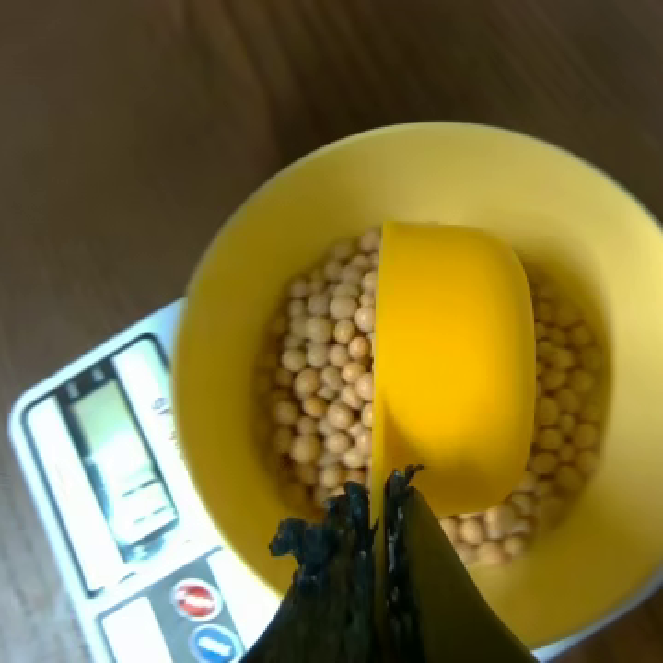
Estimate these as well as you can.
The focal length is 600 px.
Q: As seen in the photo, which lies farther from the camera: the scoop or the beans?
A: the beans
Q: 2 inches wide hole, the scoop pass or not
(Y/N)
A: Y
Q: Along its longest axis, how long is the scoop?
A: approx. 2.2 inches
